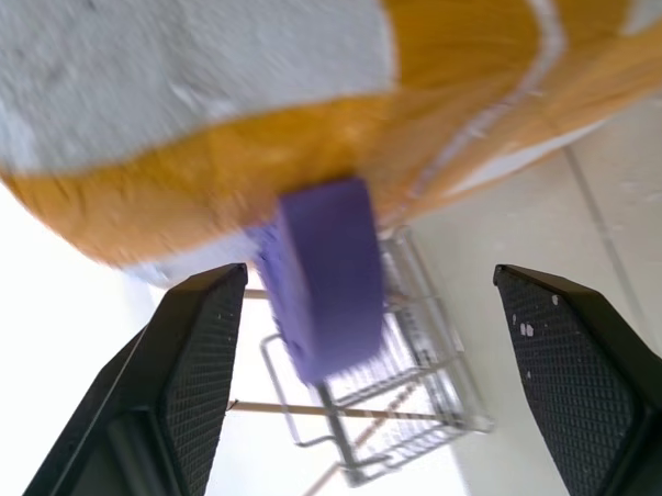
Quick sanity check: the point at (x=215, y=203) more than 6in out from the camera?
no

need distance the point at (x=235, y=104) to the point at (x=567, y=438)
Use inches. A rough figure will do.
I get 3in.

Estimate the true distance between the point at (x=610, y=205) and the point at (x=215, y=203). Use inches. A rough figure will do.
Around 8in.

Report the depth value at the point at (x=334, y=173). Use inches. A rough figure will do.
Roughly 4in from the viewpoint.

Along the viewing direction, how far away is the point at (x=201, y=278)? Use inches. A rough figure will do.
The camera is 3in from the point at (x=201, y=278).

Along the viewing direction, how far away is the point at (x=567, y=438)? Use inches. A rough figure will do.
Roughly 3in.

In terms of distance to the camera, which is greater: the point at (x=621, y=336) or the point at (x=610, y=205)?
It's the point at (x=610, y=205).

